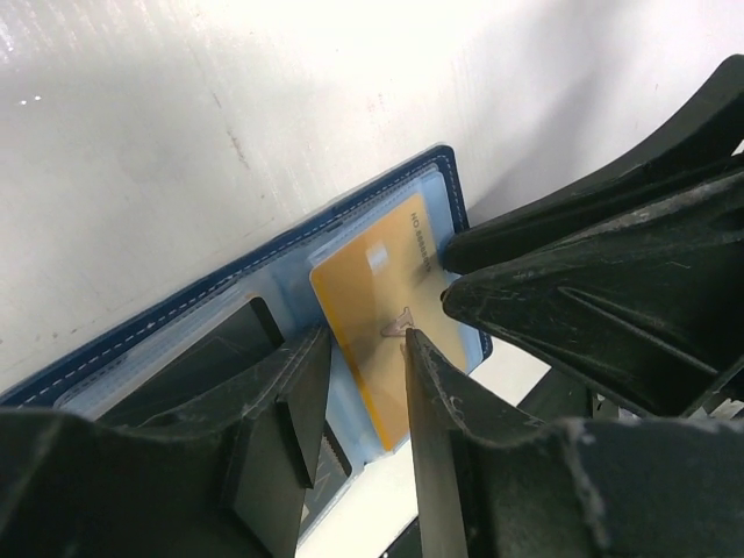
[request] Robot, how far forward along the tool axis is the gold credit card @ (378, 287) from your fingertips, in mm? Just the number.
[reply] 16
